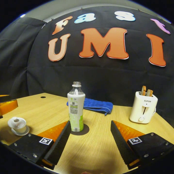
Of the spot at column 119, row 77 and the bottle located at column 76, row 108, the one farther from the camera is the spot at column 119, row 77.
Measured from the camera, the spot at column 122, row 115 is forty-one centimetres away.
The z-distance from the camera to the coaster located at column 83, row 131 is twenty-seven centimetres.
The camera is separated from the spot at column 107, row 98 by fifty-six centimetres.
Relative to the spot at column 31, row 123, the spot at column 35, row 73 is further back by fifty-one centimetres.
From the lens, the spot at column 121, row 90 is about fifty centimetres away.
